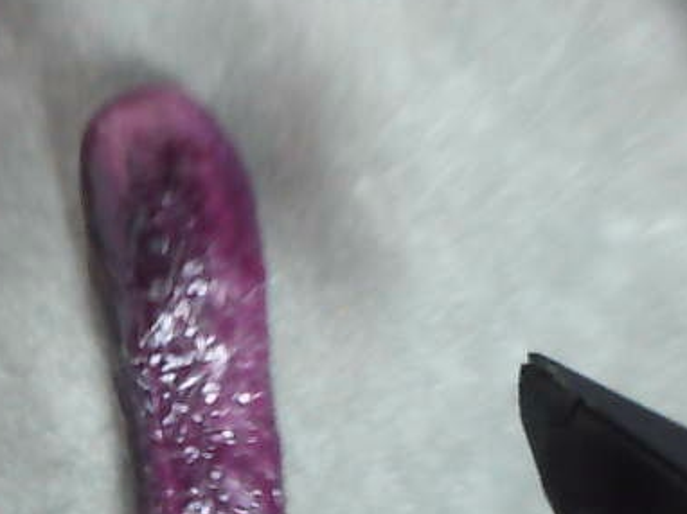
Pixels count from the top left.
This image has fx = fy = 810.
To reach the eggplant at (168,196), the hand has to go left.
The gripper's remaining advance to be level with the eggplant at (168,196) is 6.5cm.
